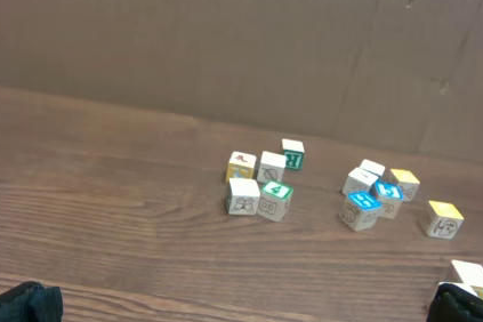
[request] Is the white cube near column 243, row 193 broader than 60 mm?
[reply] no
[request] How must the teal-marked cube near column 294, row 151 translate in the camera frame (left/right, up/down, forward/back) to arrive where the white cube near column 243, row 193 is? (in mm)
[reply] 71 mm to the left, 51 mm down, 107 mm back
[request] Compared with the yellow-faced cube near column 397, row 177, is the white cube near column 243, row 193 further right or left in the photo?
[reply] left
